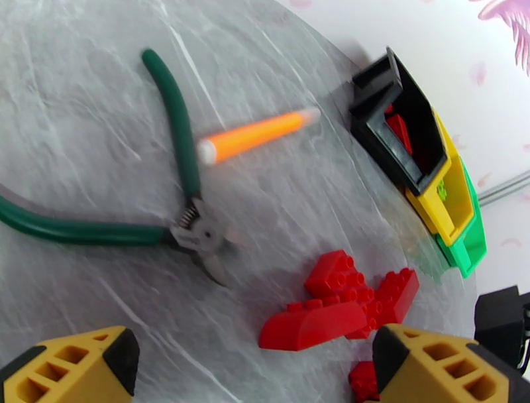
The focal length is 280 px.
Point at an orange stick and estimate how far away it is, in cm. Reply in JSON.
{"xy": [255, 136], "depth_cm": 17.7}
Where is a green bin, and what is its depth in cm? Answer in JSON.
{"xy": [474, 246], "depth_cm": 38.3}
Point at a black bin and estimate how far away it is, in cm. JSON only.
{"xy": [404, 100], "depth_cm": 36.3}
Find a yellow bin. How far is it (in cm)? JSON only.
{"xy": [454, 206], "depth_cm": 35.1}
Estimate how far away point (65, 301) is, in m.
0.094
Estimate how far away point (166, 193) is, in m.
0.142
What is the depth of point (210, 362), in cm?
12.4
